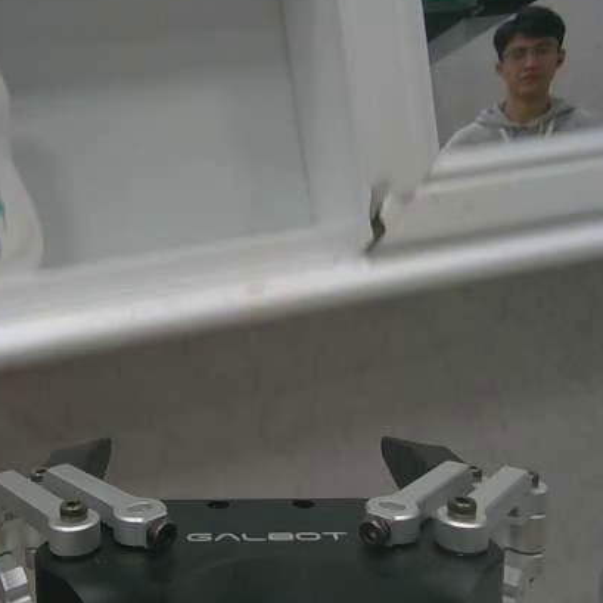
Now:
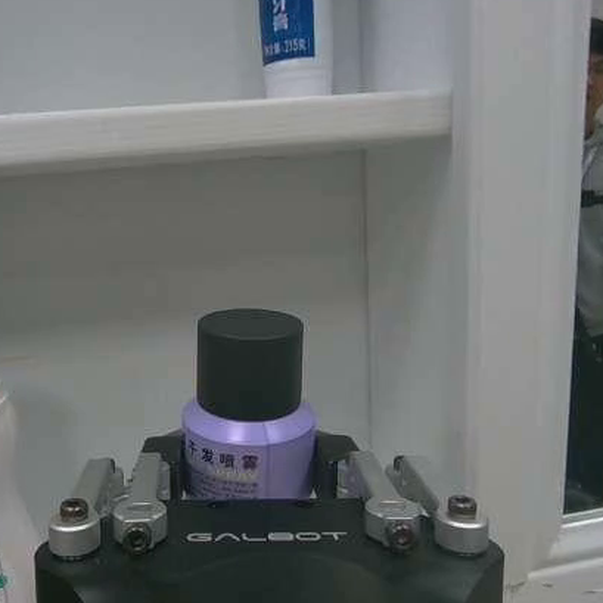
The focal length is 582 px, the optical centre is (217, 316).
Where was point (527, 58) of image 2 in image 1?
out of view
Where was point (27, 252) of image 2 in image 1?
[17, 27]
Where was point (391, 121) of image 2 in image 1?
out of view
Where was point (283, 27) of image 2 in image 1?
out of view
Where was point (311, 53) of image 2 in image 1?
out of view
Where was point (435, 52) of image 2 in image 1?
out of view
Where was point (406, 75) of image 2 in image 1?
out of view
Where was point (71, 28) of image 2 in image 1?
out of view
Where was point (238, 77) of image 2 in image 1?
out of view
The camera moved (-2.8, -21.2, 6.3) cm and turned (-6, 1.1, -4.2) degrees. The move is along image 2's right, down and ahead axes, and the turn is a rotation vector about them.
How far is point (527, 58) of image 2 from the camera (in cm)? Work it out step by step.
In image 1: out of view, so can't triangulate
Depth: about 21.0 cm
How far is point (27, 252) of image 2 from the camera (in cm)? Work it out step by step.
In image 1: (17, 27)
Lens distortion: small
Without the rotation = (17, 27) rotated by (6, -1.1, 4.2) degrees = (17, -71)
Parallax in y = -71 - 252 = -323 px
Pixels from centre = -71 - 316 = -387 px
Depth = (focal length * move down - pixels from centre * move ahead) / parallax = (582 * (-21.2) - (-387) * 6.3) / (-323) = (-12338.4 - (-2438.1)) / (-323) = -9900.3 / (-323) = 30.7 cm
